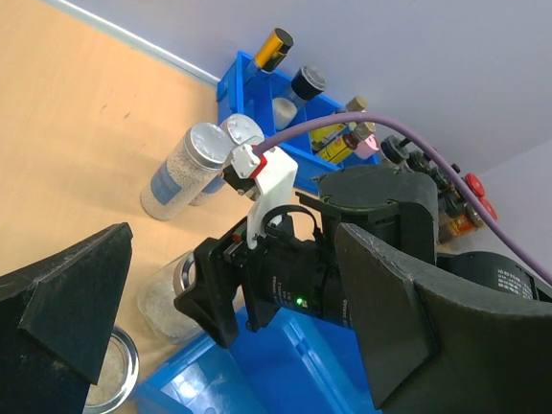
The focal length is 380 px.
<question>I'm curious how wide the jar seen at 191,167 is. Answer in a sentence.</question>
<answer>The true width of the jar seen at 191,167 is 5.6 cm.</answer>
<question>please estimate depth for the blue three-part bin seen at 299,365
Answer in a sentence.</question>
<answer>The camera sees the blue three-part bin seen at 299,365 at a depth of 39.0 cm.</answer>
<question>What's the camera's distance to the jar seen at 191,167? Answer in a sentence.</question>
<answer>In camera coordinates, the jar seen at 191,167 has a depth of 42.1 cm.</answer>
